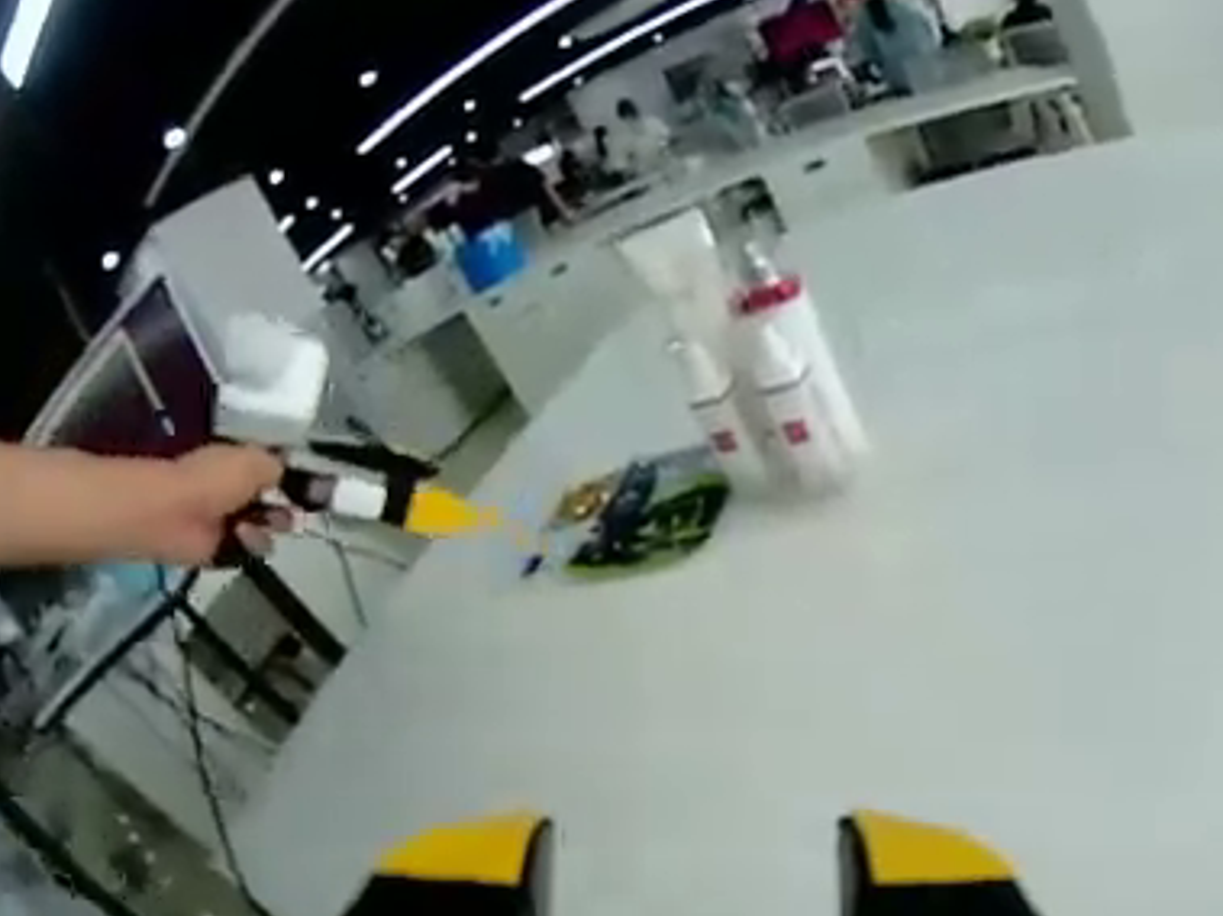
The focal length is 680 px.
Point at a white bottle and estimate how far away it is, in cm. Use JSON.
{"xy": [708, 378], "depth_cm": 40.5}
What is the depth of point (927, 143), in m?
2.701
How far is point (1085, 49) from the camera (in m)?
1.776
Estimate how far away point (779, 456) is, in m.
0.415
